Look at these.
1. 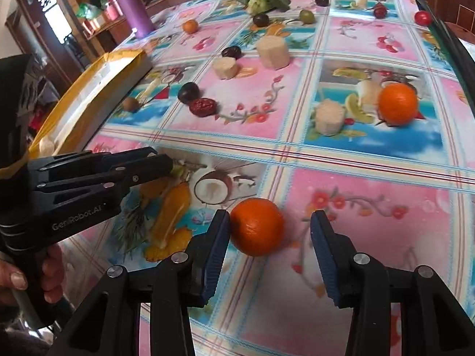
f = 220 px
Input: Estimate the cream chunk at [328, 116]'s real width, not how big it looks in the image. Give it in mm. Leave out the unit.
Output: 25
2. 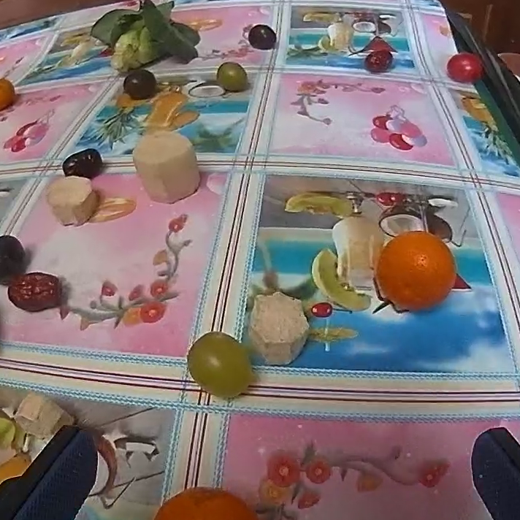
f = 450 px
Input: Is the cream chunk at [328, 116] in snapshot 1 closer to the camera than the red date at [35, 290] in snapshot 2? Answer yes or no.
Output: Yes
